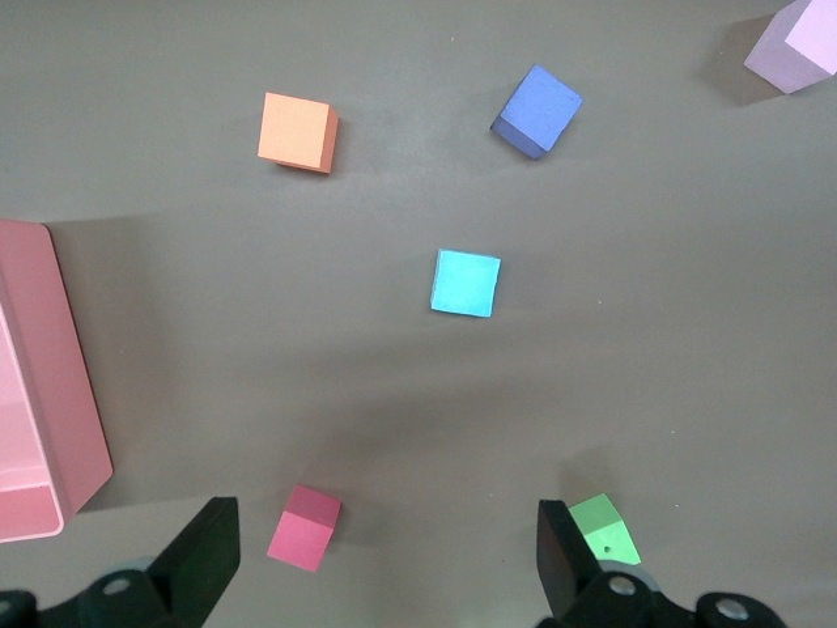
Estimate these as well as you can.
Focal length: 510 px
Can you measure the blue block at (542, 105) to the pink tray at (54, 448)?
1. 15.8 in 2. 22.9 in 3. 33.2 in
2
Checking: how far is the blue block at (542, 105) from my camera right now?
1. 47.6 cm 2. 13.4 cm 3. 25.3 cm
1
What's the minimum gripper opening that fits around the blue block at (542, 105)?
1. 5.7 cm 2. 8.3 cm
1
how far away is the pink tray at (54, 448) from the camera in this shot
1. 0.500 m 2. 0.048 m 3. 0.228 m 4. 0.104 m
1
